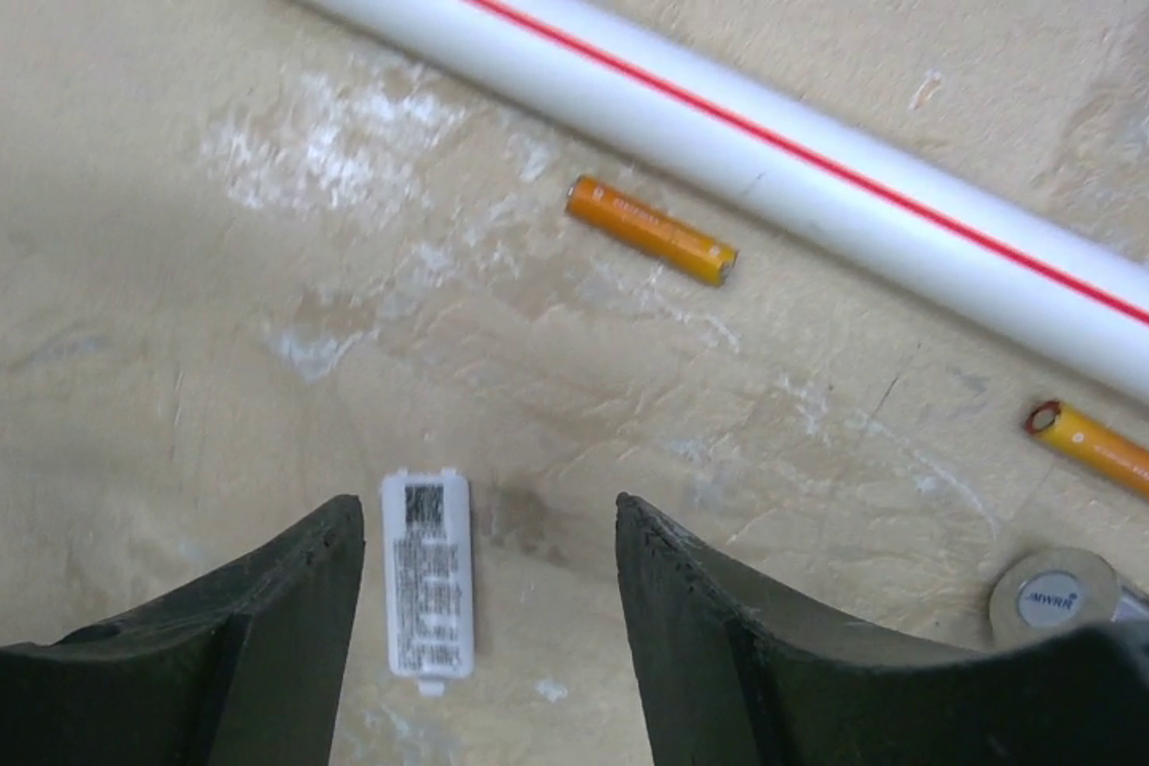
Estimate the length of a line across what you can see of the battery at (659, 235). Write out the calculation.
True size ≈ 4.2 cm
Edges: (570, 191), (729, 270)
Size in the image = √((729 - 570)² + (270 - 191)²) = 178 px
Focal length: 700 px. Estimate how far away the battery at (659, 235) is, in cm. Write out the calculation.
Depth = focal length × true size / size in the image = 700 × 4.2 / 178 = 16.5 cm
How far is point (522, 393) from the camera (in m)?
0.184
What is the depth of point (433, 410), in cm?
18.7
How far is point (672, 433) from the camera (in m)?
0.181
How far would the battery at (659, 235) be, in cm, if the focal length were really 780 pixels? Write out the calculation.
Depth = focal length × true size / size in the image = 780 × 4.2 / 178 = 18.4 cm
